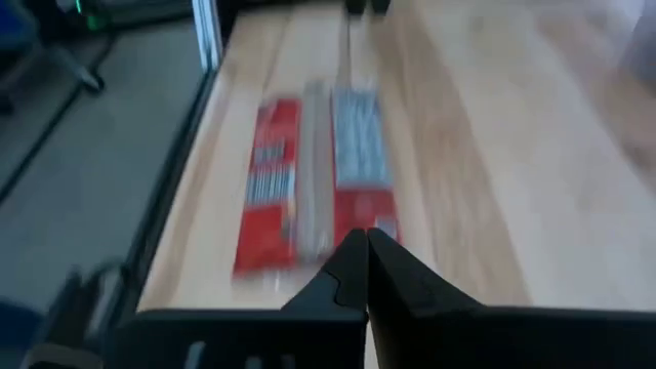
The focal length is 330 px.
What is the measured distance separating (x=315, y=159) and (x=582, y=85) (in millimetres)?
223

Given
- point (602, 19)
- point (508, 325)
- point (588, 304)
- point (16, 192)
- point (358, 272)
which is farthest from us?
point (16, 192)

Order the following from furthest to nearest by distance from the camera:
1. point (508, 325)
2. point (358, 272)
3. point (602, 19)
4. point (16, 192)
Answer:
point (16, 192), point (602, 19), point (358, 272), point (508, 325)

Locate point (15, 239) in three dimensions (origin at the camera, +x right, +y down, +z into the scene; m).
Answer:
(-1.051, 0.173, 1.095)

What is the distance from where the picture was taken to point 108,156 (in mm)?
1280

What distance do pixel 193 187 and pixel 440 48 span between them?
26.1 centimetres

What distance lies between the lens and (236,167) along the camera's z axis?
26.8 centimetres

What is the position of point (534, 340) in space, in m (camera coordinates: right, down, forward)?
(0.021, 0.016, 0.035)

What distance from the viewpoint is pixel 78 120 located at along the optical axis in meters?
1.466

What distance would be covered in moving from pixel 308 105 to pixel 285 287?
0.152 meters

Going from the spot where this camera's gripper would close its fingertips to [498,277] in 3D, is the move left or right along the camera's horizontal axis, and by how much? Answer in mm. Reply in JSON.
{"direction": "right", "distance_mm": 80}

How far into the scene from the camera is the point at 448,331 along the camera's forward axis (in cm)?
4.5

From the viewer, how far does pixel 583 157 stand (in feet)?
0.734

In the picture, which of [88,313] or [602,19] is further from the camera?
[602,19]

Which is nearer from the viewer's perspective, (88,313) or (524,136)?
(88,313)

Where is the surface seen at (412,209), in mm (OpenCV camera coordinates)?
(51, 15, 219)

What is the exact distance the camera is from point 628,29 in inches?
11.84

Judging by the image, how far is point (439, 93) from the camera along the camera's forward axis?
285 mm

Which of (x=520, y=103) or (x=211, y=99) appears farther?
(x=211, y=99)

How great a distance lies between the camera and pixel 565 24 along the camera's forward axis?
0.322 meters

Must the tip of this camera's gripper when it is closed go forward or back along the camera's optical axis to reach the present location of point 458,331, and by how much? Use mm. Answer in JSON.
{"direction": "back", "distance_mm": 67}

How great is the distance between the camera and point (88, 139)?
136.5 centimetres

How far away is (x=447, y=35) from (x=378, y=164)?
196 millimetres

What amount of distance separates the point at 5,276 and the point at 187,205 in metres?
1.195

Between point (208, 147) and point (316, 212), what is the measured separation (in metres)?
0.135

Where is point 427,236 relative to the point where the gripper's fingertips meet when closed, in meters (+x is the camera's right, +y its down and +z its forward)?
(0.047, 0.012, 0.097)

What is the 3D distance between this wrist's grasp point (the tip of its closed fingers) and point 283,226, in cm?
10.5
